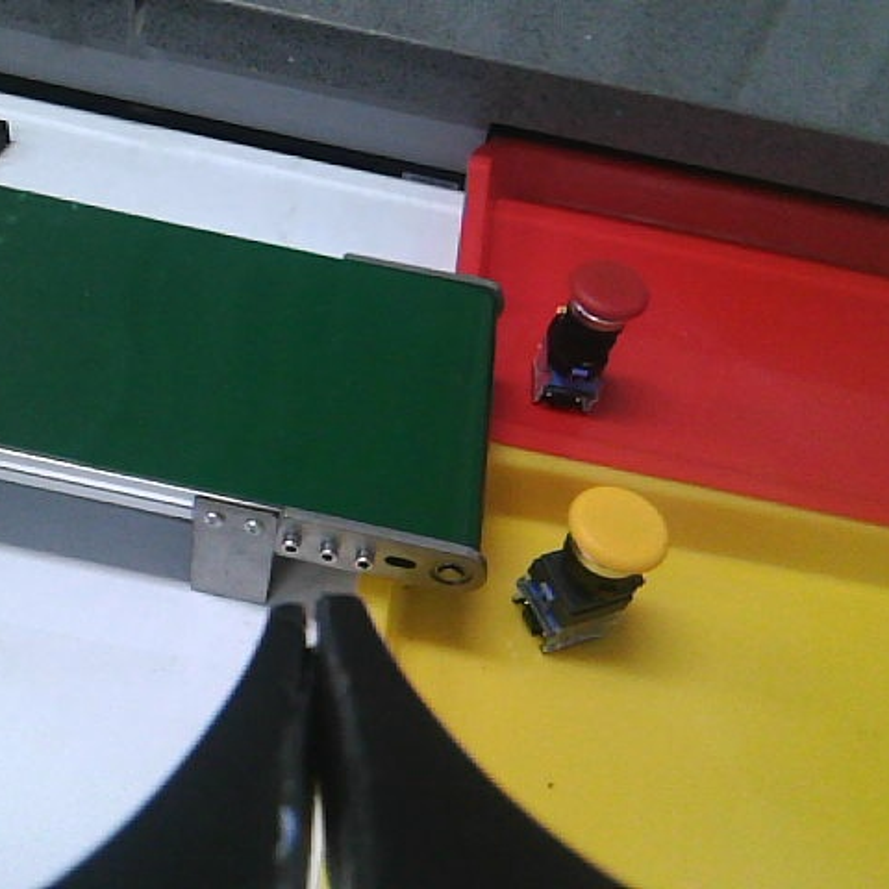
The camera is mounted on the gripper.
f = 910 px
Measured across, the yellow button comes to 3.6 cm.
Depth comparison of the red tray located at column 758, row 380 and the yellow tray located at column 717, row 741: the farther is the red tray.
